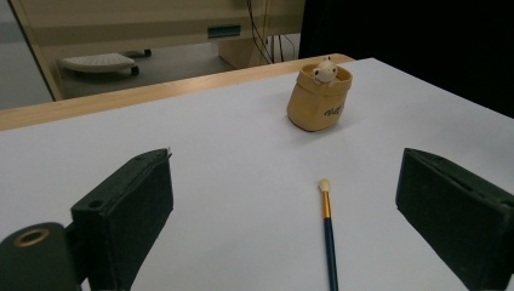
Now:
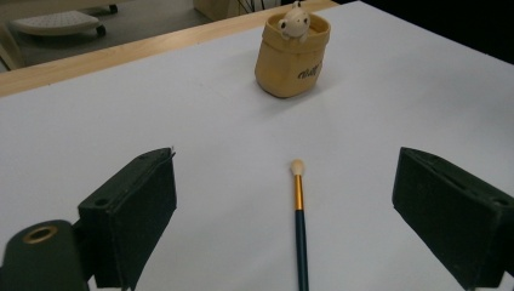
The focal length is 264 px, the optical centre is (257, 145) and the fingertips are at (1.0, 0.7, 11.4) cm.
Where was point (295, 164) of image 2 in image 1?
[322, 182]
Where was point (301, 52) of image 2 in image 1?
[328, 94]
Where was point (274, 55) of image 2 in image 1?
[306, 95]
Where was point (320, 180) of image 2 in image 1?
[344, 197]
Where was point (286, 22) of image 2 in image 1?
[319, 70]
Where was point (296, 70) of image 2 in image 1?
[323, 109]
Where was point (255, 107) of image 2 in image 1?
[286, 137]
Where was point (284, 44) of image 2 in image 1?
[315, 87]
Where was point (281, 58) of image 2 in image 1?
[312, 98]
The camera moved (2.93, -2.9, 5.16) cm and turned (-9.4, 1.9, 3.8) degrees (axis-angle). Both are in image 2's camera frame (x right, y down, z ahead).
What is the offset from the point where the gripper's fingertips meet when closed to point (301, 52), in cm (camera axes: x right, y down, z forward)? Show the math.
Match in image 1: (328, 94)
Lens distortion: small
With the camera's turn undone = (328, 94) rotated by (9.4, -1.9, -3.8) degrees = (317, 43)
Disparity in x = 317 - 301 = 16 px
Pixels from centre = 317 - 257 = 60 px
Depth = (focal length * move right - pixels from centre * move ahead) / disparity = (264 * 2.93 - 60 * 5.16) / 16 = (773.52 - 309.6) / 16 = 463.92 / 16 = 29.0 cm
Right of the camera = (x - centre x) * depth / focal length = (301 - 257) * 29.0 / 264 = 4.8 cm
Down from the camera = (y - centre y) * depth / focal length = (52 - 145) * 29.0 / 264 = -10.2 cm
From the fingertips = (right, down, depth) - fingertips = (4.8, -10.2, 29.0) - (1.0, 0.7, 11.4) = (3.8, -10.9, 17.6) cm
Between the fingers? no
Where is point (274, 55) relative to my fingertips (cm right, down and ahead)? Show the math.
Match in image 1: (306, 95)
Lens distortion: small
With the camera's turn undone = (306, 95) rotated by (9.4, -1.9, -3.8) degrees = (294, 46)
Disparity in x = 294 - 274 = 20 px
Pixels from centre = 294 - 257 = 37 px
Depth = (focal length * move right - pixels from centre * move ahead) / disparity = (264 * 2.93 - 37 * 5.16) / 20 = (773.52 - 190.92) / 20 = 582.6 / 20 = 29.1 cm
Right of the camera = (x - centre x) * depth / focal length = (274 - 257) * 29.1 / 264 = 1.9 cm
Down from the camera = (y - centre y) * depth / focal length = (55 - 145) * 29.1 / 264 = -9.9 cm
From the fingertips = (right, down, depth) - fingertips = (1.9, -9.9, 29.1) - (1.0, 0.7, 11.4) = (0.9, -10.6, 17.7) cm
Between the fingers? no
